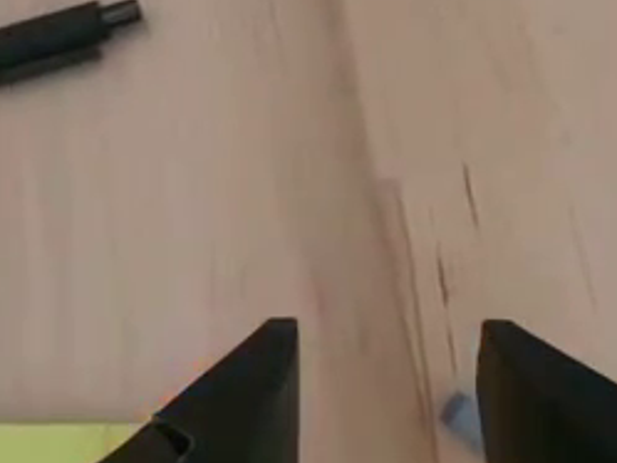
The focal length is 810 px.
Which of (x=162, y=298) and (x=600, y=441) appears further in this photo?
(x=162, y=298)

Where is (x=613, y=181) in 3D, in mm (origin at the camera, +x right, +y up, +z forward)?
(71, 12, 185)

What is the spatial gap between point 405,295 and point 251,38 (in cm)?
7.4

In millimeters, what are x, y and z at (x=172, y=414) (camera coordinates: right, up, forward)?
(-13, -17, 76)

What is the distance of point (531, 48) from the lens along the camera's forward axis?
0.193 metres

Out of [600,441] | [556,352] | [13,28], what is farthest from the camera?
[13,28]

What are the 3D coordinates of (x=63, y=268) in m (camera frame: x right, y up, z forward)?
(-0.058, -0.009, 0.192)

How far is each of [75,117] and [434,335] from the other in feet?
0.335

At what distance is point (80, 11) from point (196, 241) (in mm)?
64

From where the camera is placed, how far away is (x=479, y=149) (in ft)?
0.620

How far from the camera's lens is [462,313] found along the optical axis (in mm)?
182

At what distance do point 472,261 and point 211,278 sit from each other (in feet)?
0.198

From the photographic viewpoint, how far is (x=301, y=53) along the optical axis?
19.7cm

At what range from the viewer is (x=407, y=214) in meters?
0.188

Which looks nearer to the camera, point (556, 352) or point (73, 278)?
point (556, 352)

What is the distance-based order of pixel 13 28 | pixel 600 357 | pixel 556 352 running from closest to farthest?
pixel 556 352
pixel 600 357
pixel 13 28

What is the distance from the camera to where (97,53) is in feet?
0.658

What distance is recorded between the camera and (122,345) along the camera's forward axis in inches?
7.39

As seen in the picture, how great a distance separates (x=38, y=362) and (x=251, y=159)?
69 mm

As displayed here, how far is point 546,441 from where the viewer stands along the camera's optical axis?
84 mm

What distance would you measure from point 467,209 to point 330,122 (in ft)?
0.126

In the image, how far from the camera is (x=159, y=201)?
193 mm
